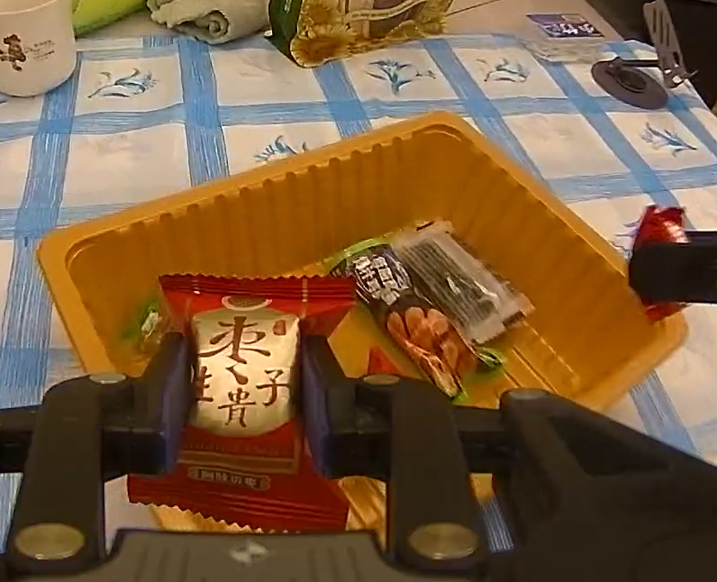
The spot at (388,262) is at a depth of 39.3 centimeters.
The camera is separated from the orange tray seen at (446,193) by 43.2 centimeters.
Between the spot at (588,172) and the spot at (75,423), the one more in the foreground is the spot at (75,423).
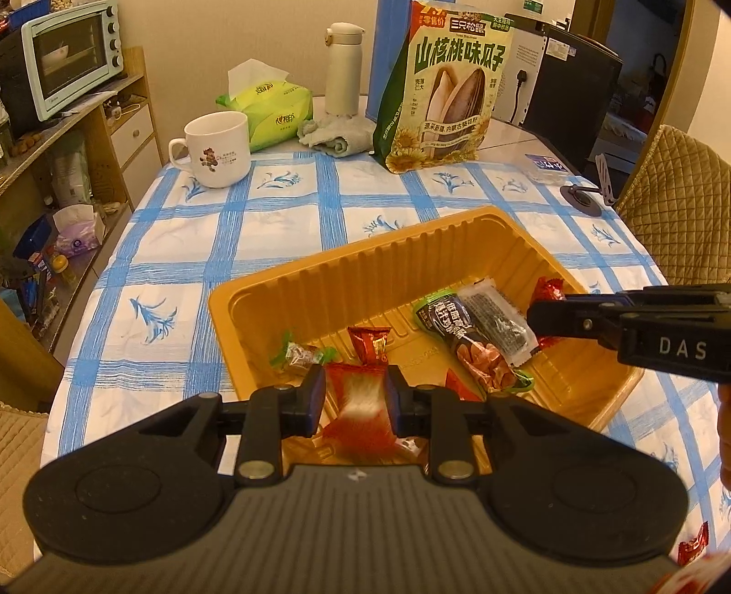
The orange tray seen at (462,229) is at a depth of 29.1 centimeters.
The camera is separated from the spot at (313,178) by 43.2 centimeters.
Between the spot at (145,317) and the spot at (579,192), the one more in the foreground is the spot at (145,317).
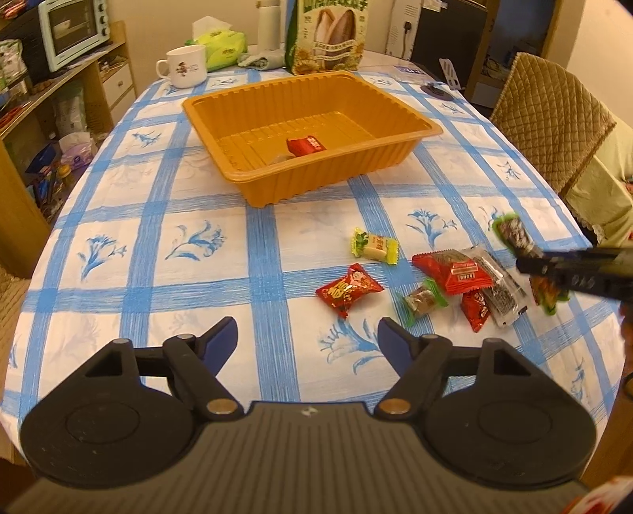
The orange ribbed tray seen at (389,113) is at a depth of 37.4 centimeters.
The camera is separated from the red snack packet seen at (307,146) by 32.3 centimeters.
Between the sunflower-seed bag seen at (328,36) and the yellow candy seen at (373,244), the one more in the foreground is the yellow candy.
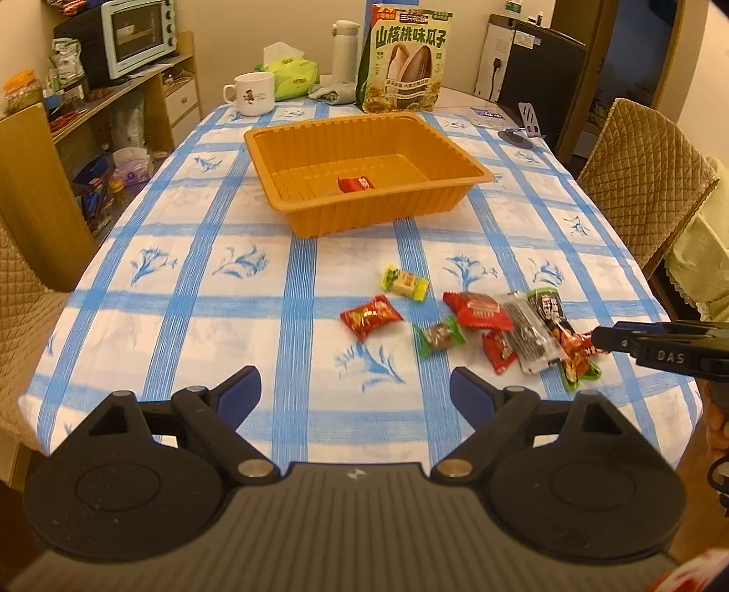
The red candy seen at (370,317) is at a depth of 29.1 centimeters.
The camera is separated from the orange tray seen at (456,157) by 42.6 centimeters.
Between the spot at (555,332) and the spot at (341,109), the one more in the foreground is the spot at (555,332).
